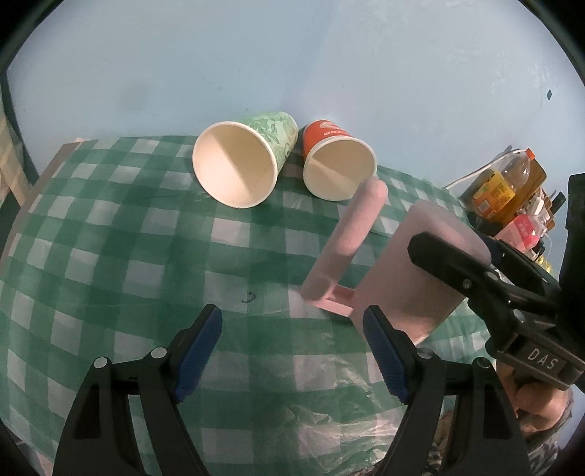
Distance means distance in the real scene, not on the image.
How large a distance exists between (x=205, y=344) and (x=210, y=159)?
183 mm

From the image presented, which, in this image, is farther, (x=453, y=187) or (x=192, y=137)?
(x=453, y=187)

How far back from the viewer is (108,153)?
20.3 centimetres

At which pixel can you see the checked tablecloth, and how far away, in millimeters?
(109, 256), 148 millimeters

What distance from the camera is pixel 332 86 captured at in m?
0.246

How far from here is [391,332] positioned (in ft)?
0.267

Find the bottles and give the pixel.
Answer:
[508, 190]

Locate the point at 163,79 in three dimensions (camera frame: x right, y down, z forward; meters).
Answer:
(-0.161, -0.211, 0.189)

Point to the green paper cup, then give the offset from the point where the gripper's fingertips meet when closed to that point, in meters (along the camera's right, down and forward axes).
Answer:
[241, 164], offset (-0.056, -0.127, 0.107)

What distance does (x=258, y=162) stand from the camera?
0.250m

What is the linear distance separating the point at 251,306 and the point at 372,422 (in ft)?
0.487

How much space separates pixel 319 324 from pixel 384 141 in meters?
0.322

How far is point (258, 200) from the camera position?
0.675 feet

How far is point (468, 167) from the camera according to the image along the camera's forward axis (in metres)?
0.393

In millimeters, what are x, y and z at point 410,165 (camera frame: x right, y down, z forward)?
(241, -164, 387)

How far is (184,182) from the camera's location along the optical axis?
0.716 feet

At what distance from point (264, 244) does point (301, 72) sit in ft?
0.734

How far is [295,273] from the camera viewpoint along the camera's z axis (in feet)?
0.660

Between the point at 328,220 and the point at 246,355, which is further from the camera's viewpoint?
the point at 328,220
